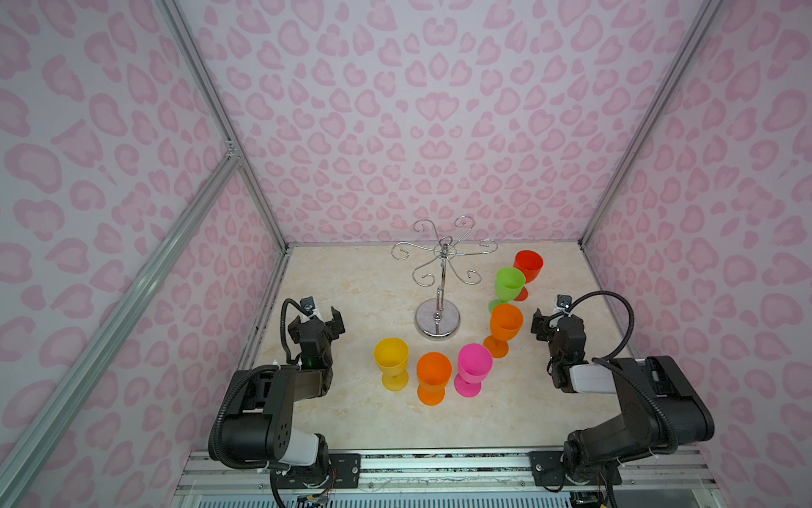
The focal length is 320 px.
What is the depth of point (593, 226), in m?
1.187
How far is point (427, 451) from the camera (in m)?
0.783
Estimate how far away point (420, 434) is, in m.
0.802
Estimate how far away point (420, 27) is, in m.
0.754
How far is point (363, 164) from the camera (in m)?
1.012
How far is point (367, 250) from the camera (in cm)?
121.7
